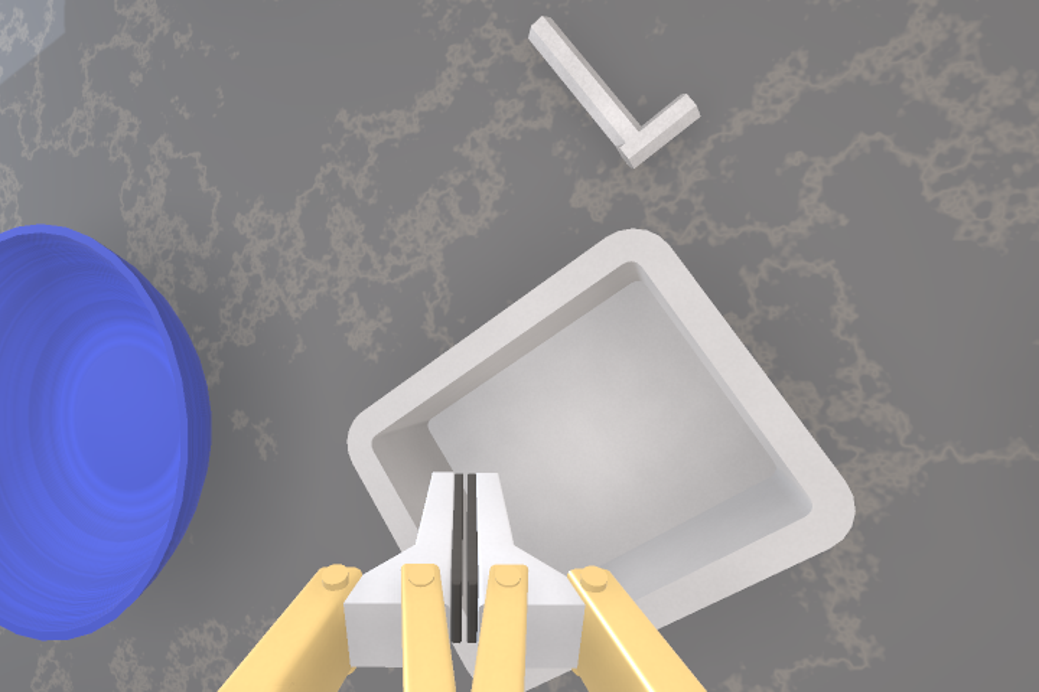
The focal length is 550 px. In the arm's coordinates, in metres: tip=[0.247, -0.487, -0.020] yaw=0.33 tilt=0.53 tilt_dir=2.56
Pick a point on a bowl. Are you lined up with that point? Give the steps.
Bowl: pixel (55, 431)
Spot straight below the gripper: (514, 462)
Error right in the picture ≈ -0.208 m
Error up in the picture ≈ -0.002 m
Picture right, in the arm's axes = (cos(yaw), sin(yaw)) = (cos(0.33), sin(0.33)) = (0.946, 0.324)
Picture up, in the arm's axes = (-sin(yaw), cos(yaw)) = (-0.324, 0.946)
Move = error right × picture right + error up × picture up = -0.208 × (0.946, 0.324) + (-0.002) × (-0.324, 0.946) = (-0.196, -0.069) m
New position = tip + move = (0.247, -0.487) + (-0.196, -0.069) = (0.051, -0.556) m
Distance to move = √((-0.196)² + (-0.069)²) = 0.208 m
Lined up (within 0.02 m)? 0.208 ≥ 0.02, so no
